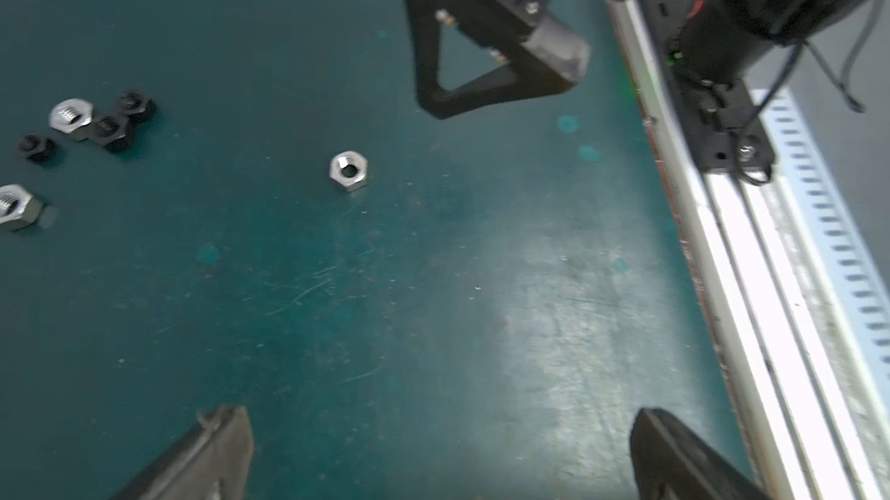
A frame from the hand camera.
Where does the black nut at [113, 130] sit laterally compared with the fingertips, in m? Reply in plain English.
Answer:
The side offset from the fingertips to the black nut at [113, 130] works out to 0.224 m left.
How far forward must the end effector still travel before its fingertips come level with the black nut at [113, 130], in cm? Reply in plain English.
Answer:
The approach-axis offset between the TCP and the black nut at [113, 130] is 20.7 cm.
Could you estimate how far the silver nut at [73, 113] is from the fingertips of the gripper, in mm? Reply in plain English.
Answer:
The silver nut at [73, 113] sits 324 mm from the gripper's fingertips.
